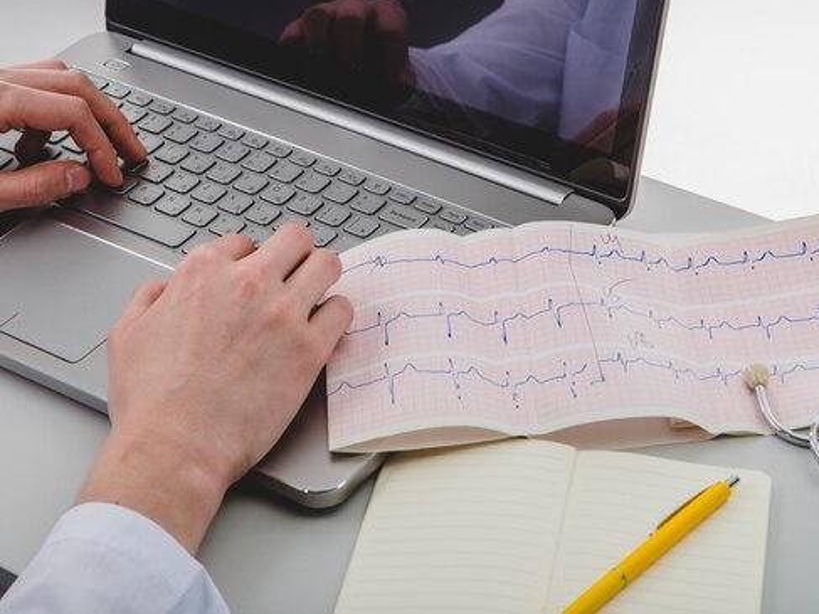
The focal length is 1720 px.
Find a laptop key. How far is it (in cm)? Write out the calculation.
Position in the image: (132, 217)
Opposite edges: (64, 201), (189, 238)
Size in pixels = sqrt((189 - 64)^2 + (238 - 201)^2) = 130 px
Real size ≈ 7.2 cm
Depth = focal length * real size / size in pixels = 1720 * 7.2 / 130 = 95.3 cm
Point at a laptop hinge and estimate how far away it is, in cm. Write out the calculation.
Position in the image: (357, 123)
Opposite edges: (132, 46), (565, 197)
Size in pixels = sqrt((565 - 132)^2 + (197 - 46)^2) = 459 px
Real size ≈ 27.3 cm
Depth = focal length * real size / size in pixels = 1720 * 27.3 / 459 = 102.3 cm
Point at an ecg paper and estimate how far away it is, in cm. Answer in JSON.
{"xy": [666, 322], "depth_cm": 89.6}
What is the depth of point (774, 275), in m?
0.922
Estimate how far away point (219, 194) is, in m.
0.965
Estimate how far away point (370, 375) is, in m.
0.851
